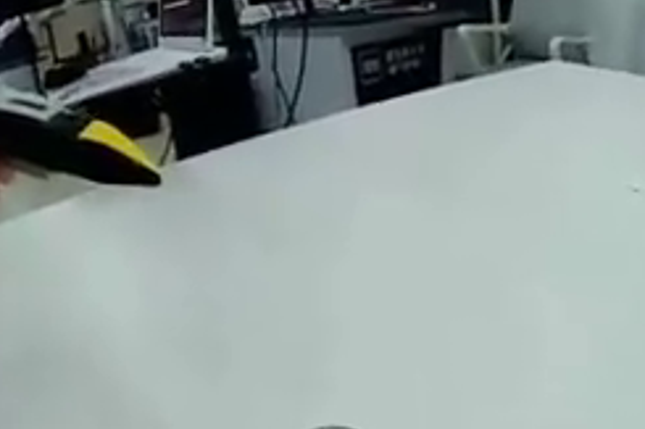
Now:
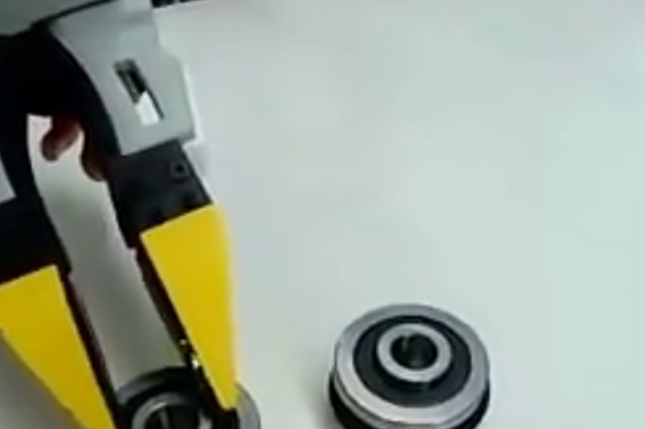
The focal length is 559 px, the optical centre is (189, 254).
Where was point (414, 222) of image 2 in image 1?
[327, 365]
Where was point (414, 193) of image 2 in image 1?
[326, 342]
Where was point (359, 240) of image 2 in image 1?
[290, 385]
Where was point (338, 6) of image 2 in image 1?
[253, 170]
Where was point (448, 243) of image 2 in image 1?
[352, 376]
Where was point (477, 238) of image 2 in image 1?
[373, 368]
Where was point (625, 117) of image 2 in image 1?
[492, 237]
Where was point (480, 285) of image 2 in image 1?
[376, 402]
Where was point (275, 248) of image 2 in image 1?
[233, 399]
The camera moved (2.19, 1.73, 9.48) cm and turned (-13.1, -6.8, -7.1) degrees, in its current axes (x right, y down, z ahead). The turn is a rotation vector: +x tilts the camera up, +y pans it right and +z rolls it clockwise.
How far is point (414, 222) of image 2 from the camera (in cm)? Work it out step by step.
Same point in image 1: (327, 365)
Lens distortion: too large to triangulate
Estimated depth ≈ 20.7 cm
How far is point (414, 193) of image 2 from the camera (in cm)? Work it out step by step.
Same point in image 1: (326, 342)
Lens distortion: too large to triangulate
Estimated depth ≈ 22.3 cm
